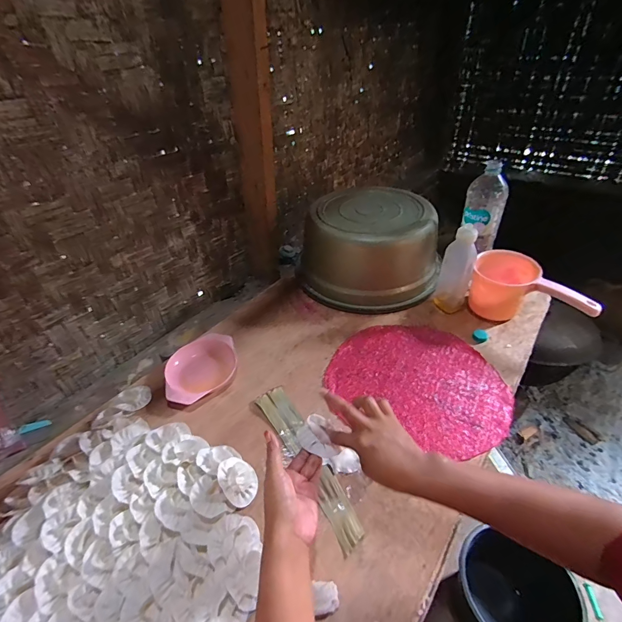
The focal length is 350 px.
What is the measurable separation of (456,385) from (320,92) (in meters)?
0.922

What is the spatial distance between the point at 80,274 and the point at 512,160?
1.946 metres

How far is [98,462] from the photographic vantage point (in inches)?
23.19

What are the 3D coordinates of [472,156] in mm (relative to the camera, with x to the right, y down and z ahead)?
(854, -813, 1864)

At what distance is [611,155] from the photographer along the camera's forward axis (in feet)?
5.140

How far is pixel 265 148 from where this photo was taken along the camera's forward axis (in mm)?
876

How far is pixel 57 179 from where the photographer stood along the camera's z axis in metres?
0.660

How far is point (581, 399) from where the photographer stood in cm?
170.2

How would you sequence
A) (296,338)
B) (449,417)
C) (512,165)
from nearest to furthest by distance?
(449,417), (296,338), (512,165)

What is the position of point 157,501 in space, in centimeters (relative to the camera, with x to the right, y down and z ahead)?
(-23.5, 29.1, 54.0)

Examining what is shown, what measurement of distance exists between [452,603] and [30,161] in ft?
3.071

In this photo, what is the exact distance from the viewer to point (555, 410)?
67.65 inches

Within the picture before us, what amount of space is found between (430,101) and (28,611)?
2.197m

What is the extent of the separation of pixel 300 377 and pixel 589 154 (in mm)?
1772

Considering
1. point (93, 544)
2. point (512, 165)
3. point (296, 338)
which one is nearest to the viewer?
point (93, 544)

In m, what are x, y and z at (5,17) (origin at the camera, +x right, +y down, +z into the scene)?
(-0.450, -0.433, 0.521)

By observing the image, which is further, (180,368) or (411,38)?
(411,38)

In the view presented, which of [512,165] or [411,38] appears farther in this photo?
[512,165]

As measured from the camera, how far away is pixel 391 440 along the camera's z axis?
0.453 m

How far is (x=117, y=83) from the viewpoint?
662mm

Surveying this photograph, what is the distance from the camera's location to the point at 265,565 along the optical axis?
14.52 inches

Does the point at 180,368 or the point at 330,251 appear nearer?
the point at 180,368

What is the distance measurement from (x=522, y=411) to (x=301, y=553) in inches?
66.20
